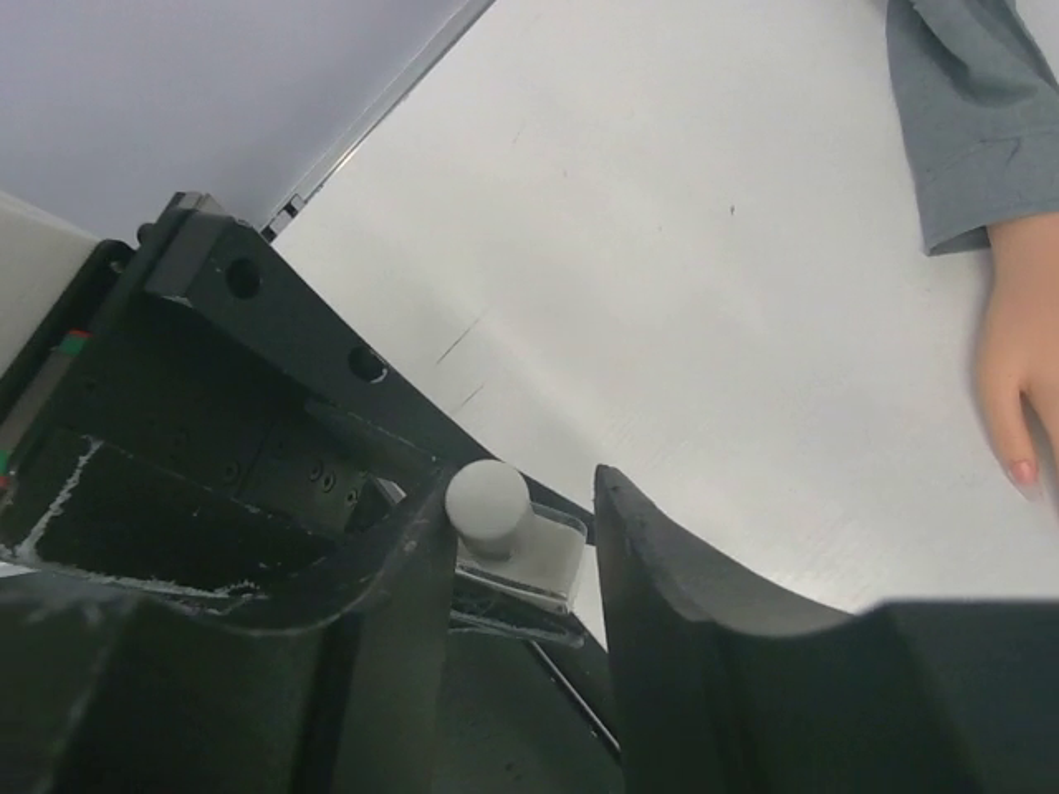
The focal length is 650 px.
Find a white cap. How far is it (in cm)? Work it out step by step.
Location: (487, 497)
Edge pixels: (466, 466), (512, 541)
Size in pixels = sqrt((512 - 466)**2 + (541 - 466)**2) = 88 px
Actual size ~ 1.7 cm
Distance from the camera = focal length * actual size / size in pixels = 650 * 1.7 / 88 = 12.6 cm
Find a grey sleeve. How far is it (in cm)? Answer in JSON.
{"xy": [977, 91], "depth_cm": 37.1}
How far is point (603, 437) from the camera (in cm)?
44.4
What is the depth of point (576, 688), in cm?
41.5
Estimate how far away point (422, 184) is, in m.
0.539
